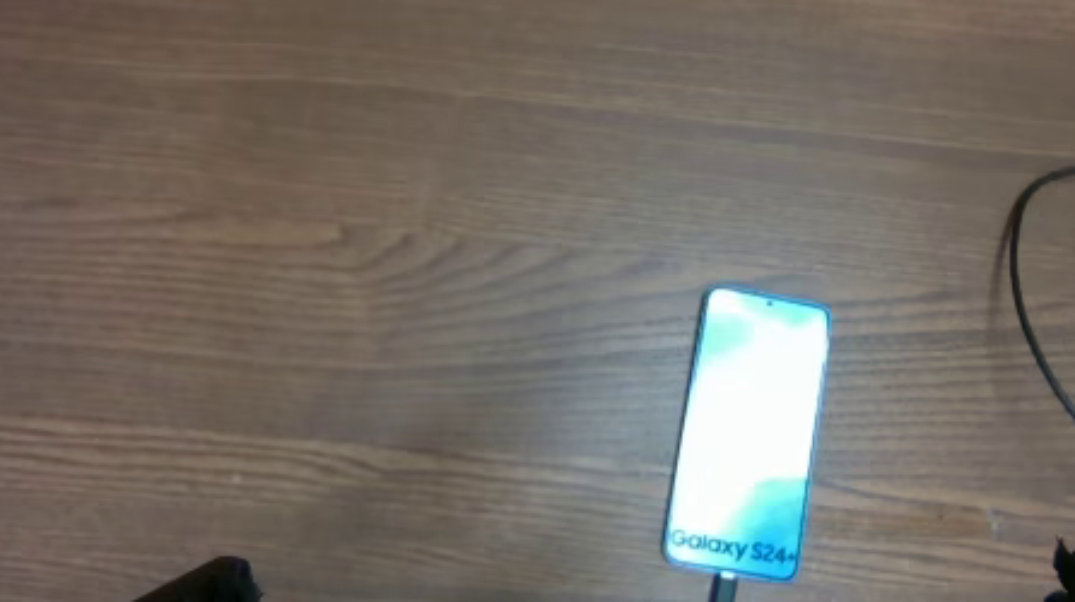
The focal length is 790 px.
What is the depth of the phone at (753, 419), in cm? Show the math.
Actual size ≈ 15.7 cm
Edge pixels: (728, 571), (775, 296)
Size in pixels = √((775 − 728)² + (571 − 296)²) = 279 px
Depth = focal length × actual size / size in pixels = 790 × 15.7 / 279 = 44.5 cm
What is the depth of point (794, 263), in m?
0.472
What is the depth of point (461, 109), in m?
0.469
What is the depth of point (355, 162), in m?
0.456
